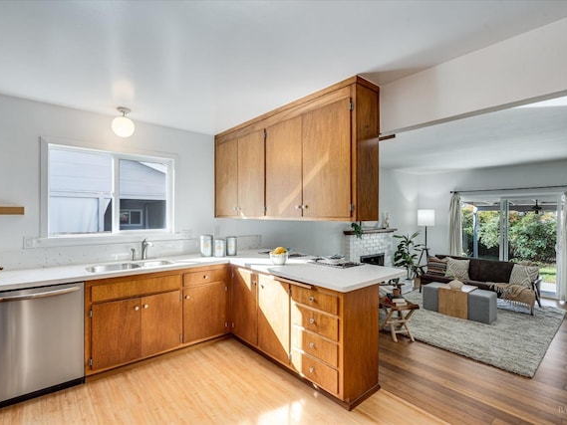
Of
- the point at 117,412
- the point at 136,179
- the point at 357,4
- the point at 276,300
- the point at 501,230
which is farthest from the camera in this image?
the point at 501,230

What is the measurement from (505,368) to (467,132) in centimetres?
258

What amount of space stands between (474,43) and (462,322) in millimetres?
3555

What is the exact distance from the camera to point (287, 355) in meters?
2.56

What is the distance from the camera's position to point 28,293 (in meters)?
2.13

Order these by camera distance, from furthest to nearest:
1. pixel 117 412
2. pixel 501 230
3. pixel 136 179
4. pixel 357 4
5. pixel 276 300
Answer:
pixel 501 230 > pixel 136 179 > pixel 276 300 > pixel 117 412 > pixel 357 4

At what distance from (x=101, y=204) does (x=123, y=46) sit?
1.90m

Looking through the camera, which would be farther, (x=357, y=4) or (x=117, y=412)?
(x=117, y=412)

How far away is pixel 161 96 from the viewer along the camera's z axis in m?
2.58

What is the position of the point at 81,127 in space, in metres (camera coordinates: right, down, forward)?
(-2.03, -0.85, 2.90)

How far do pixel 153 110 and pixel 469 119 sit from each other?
3.26 meters

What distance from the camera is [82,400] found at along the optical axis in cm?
218

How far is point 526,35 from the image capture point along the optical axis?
66.8 inches

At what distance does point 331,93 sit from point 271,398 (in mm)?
2440

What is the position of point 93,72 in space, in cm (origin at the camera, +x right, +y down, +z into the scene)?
(-139, -103, 212)

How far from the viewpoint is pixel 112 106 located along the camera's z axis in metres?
2.79

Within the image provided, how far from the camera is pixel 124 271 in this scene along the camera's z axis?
100 inches

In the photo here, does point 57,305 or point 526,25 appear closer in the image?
point 526,25

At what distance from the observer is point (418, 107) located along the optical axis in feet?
7.16

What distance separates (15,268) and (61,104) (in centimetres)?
155

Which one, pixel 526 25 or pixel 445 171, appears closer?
pixel 526 25

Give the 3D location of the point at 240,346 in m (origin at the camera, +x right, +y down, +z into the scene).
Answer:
(-0.46, 1.42, 3.12)

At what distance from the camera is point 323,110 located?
2.49 meters
